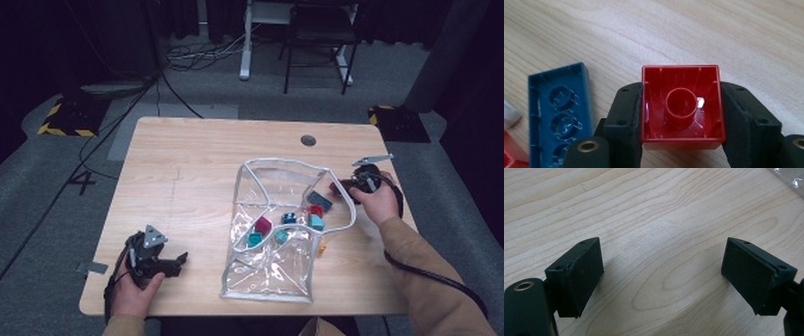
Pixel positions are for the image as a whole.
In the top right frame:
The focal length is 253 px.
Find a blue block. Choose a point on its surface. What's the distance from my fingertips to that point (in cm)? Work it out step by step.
Where the fingertips would meet: at (678, 99), depth ≈ 11.2 cm
Blue block: at (558, 116), depth ≈ 12.9 cm
Forward = object depth - fingertip depth = 12.9 - 11.2 = 1.7 cm
Right of the fingertips ≈ -6.1 cm
Down from the fingertips ≈ 1.0 cm
Distance = √(forward² + right² + down²) = √(1.7² + (-6.1)² + 1.0²) = 6.4 cm
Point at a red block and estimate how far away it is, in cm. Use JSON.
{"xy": [681, 106], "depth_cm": 10.3}
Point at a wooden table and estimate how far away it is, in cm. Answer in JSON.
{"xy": [789, 20], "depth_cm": 15.2}
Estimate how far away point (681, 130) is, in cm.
9.8
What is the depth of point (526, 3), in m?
0.18
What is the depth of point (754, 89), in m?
0.14
